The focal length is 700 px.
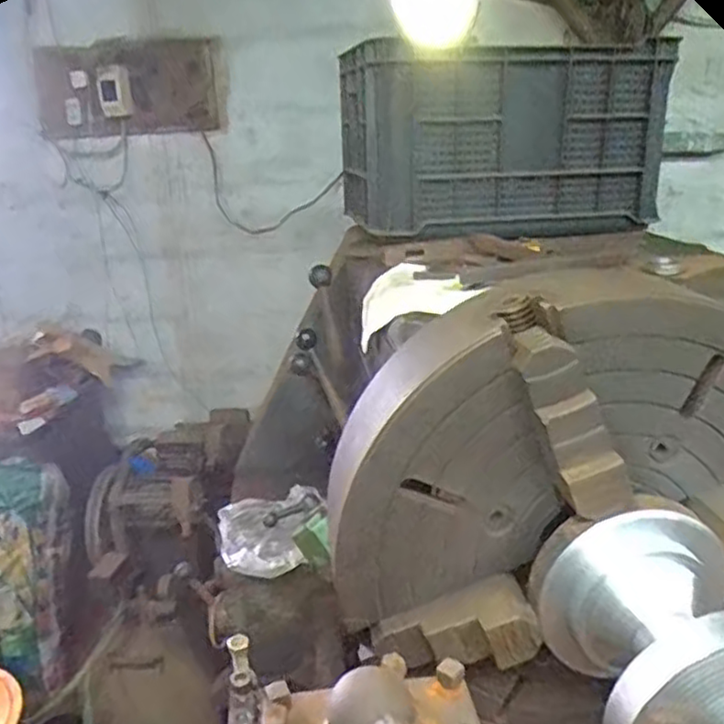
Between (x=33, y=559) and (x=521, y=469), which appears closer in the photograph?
(x=521, y=469)

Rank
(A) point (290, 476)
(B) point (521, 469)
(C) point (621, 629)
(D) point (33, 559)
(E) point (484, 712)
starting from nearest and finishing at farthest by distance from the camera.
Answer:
1. (C) point (621, 629)
2. (B) point (521, 469)
3. (E) point (484, 712)
4. (A) point (290, 476)
5. (D) point (33, 559)

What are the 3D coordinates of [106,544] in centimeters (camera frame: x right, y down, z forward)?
(-53.0, 37.9, 146.0)

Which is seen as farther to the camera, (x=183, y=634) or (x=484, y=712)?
(x=183, y=634)

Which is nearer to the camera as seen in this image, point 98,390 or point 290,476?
point 290,476

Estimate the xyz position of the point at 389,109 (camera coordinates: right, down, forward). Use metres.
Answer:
(0.043, -0.401, 1.119)

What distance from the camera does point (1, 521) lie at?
1.749 meters

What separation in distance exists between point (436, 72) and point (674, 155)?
1194 mm

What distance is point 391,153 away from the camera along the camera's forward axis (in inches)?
45.32

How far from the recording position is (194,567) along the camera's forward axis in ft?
4.751

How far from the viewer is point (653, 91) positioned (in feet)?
3.802

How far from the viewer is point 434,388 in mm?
589

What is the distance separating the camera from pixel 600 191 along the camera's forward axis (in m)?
1.223

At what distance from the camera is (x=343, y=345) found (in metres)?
1.239

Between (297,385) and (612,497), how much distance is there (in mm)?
850

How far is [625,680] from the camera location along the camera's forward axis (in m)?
0.469

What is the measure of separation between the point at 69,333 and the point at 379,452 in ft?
5.495

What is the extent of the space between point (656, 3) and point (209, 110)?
5.004 feet

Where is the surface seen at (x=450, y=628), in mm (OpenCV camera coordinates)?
(77, 233, 616)

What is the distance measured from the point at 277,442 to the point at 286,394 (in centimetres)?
9.6

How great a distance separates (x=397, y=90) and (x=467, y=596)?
31.39 inches

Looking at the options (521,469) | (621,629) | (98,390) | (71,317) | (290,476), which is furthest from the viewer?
(98,390)

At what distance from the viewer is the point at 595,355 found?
60.2 centimetres
